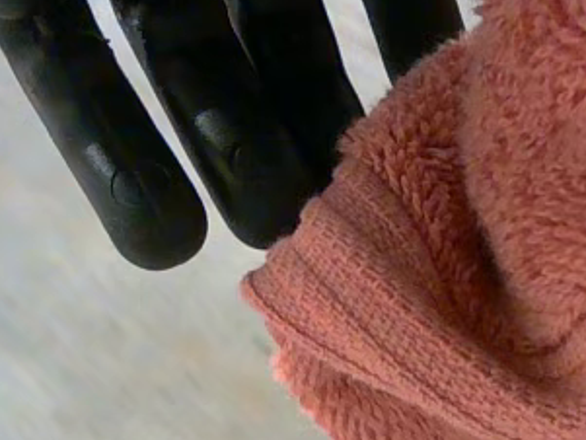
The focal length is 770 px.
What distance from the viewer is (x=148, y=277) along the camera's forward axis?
2.207ft

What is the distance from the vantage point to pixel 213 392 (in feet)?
1.953

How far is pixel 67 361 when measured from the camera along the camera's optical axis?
66.8 centimetres

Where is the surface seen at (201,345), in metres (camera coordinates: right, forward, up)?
(-0.072, 0.619, -0.101)

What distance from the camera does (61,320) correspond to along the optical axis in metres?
0.693

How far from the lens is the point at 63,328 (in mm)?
688

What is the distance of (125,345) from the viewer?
0.650 metres

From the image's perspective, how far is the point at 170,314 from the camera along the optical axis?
2.118 feet

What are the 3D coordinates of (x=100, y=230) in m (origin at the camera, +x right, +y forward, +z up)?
(-0.176, 0.722, -0.011)

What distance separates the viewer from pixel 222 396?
1.934 feet

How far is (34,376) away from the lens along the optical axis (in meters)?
0.676

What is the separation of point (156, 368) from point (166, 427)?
5.1 cm

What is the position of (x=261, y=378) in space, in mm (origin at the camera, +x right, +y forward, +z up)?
(-23, 582, -121)
